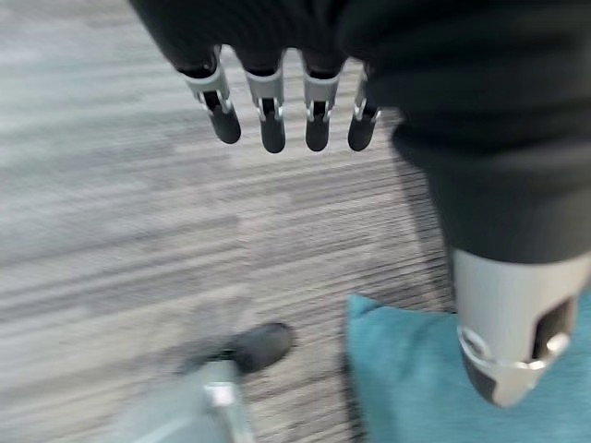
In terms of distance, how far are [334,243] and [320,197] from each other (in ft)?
0.32

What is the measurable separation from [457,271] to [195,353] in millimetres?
482

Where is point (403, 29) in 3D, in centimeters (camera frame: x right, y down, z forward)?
(1.7, -3.6, 5.0)

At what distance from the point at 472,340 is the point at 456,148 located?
60 millimetres

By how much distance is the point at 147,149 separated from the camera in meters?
0.55

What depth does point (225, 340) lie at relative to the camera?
0.48m

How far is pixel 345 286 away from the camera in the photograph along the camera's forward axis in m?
0.53

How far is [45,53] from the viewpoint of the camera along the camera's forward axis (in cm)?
56.7

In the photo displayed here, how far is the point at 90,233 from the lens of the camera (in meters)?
0.49

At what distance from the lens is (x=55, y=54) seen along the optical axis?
569mm

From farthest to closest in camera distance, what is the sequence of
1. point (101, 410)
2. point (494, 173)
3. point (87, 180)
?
point (87, 180) > point (101, 410) > point (494, 173)

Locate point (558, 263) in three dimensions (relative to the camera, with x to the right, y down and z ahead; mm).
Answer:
(52, 5, 58)

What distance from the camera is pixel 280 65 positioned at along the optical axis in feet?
0.43

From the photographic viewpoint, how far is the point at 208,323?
483 mm

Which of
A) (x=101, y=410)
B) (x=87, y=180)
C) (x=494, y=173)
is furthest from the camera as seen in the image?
(x=87, y=180)

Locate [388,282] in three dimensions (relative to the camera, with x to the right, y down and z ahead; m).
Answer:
(0.162, 0.084, 0.542)

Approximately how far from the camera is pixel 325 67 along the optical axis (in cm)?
12.5

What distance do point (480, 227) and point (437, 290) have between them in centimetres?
54.7

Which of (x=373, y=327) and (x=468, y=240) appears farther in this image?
(x=373, y=327)

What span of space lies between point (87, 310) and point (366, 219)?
0.51 m

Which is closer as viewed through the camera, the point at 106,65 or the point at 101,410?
the point at 101,410

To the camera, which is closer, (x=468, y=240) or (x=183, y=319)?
(x=468, y=240)

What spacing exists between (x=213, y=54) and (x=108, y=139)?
1.869 feet
